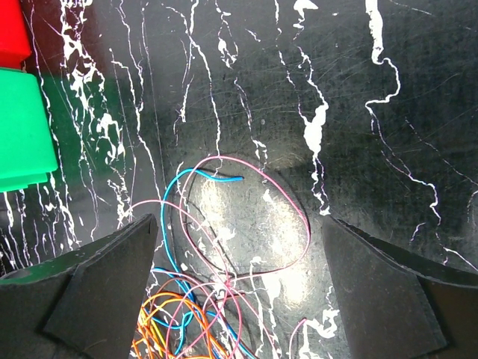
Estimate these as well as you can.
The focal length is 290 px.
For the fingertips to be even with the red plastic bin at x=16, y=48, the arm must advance two hundred nine millimetres.
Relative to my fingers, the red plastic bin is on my left.
